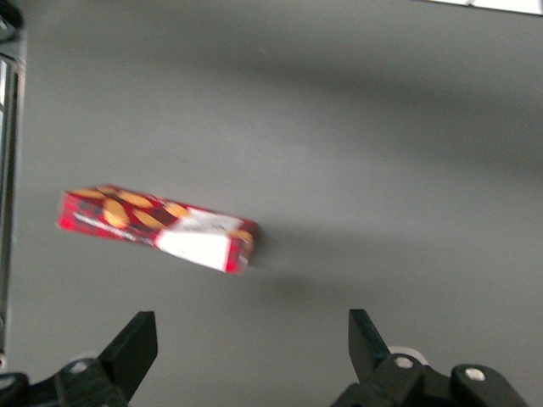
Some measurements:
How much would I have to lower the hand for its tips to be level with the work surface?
I'd estimate 29.7 centimeters.

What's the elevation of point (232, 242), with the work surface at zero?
Its height is 10.3 centimeters.

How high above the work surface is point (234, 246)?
It's 10.3 centimeters up.

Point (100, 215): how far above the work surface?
Its height is 10.4 centimeters.

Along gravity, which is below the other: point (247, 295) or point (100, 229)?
Point (247, 295) is lower.

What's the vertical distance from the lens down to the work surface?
It's 45.3 centimeters up.

